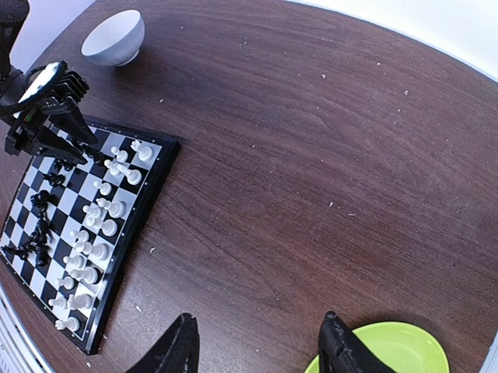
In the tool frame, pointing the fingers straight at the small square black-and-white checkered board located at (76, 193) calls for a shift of 23.5 centimetres to the left and 4.3 centimetres down.
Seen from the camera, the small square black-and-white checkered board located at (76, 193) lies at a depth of 29.6 centimetres.
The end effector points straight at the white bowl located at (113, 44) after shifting 21.8 centimetres to the left and 15.3 centimetres up.
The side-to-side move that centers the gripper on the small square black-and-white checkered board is 23.5 centimetres to the left.
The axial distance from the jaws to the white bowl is 32.5 centimetres.
